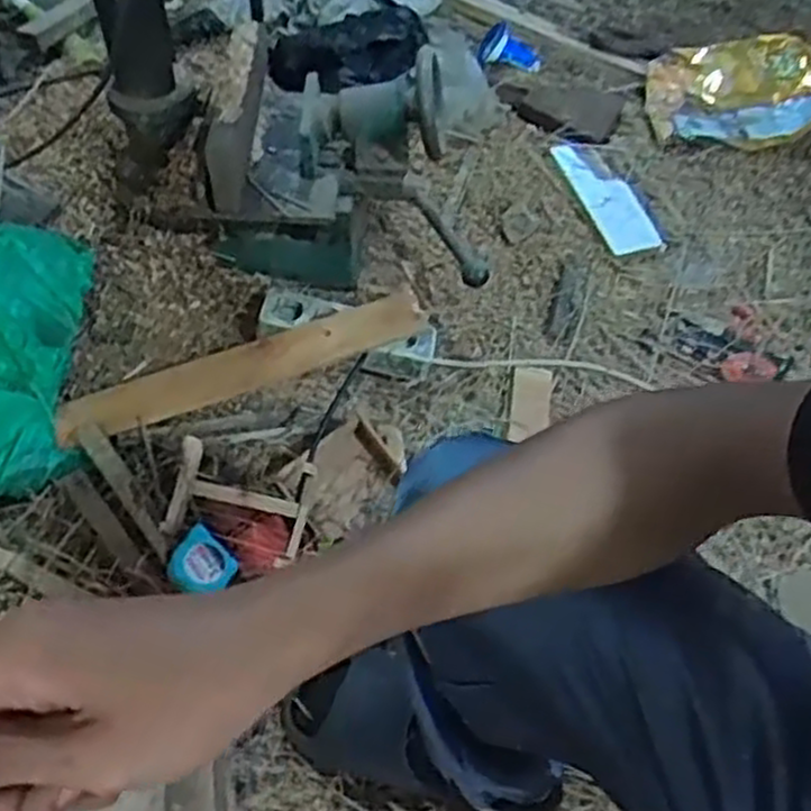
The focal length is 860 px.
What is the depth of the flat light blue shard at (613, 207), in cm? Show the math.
Edge pixels: (571, 143), (640, 252)
Actual size ≈ 18.3 cm
Size in pixels = sqrt((640 - 571)^2 + (252 - 143)^2) = 129 px
Distance from the camera = focal length * actual size / size in pixels = 860 * 18.3 / 129 = 122.0 cm
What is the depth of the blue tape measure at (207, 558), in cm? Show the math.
Edge pixels: (182, 539), (227, 586)
Actual size ≈ 6.1 cm
Size in pixels = sqrt((227 - 182)^2 + (586 - 539)^2) = 65 px
Distance from the camera = focal length * actual size / size in pixels = 860 * 6.1 / 65 = 80.7 cm
